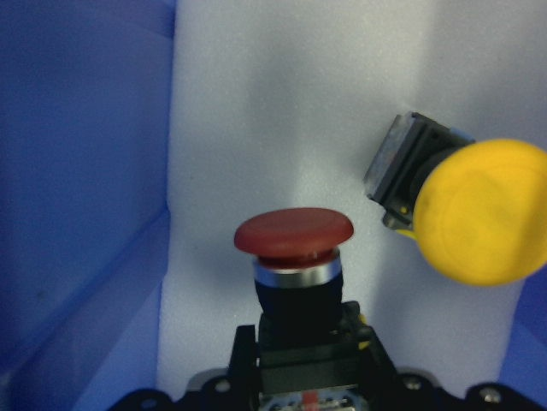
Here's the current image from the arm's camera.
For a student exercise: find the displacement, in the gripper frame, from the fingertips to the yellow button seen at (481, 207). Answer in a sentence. The three-part move needed to put the fingertips on the yellow button seen at (481, 207) is 39 mm to the right, 64 mm up and 56 mm back.
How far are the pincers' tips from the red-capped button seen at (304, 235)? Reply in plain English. Distance from the fingertips to the red-capped button seen at (304, 235): 60 mm.
